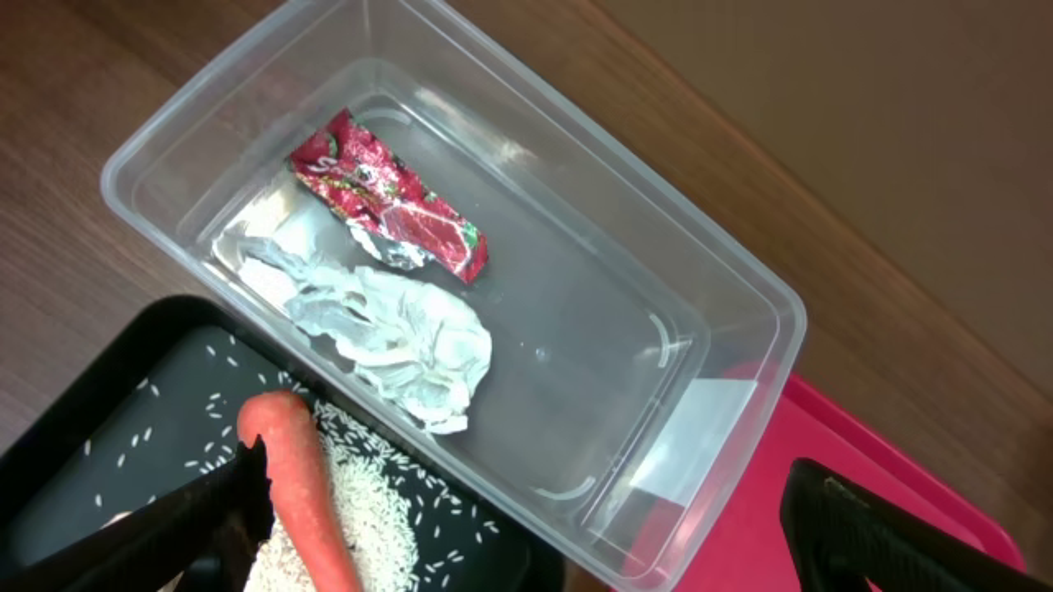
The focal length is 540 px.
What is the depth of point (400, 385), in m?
0.30
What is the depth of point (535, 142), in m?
0.33
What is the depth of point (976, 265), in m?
0.41
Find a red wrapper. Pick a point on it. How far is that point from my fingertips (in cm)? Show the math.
Where the fingertips would meet: pixel (522, 486), depth ≈ 9.5 cm
Red wrapper: pixel (349, 166), depth ≈ 34.5 cm
Ahead = object depth - fingertip depth = 34.5 - 9.5 = 25.0 cm
Right of the fingertips ≈ -11.4 cm
Down from the fingertips ≈ -11.8 cm
Total distance = √(ahead² + right² + down²) = √(25.0² + (-11.4)² + (-11.8)²) = 29.9 cm
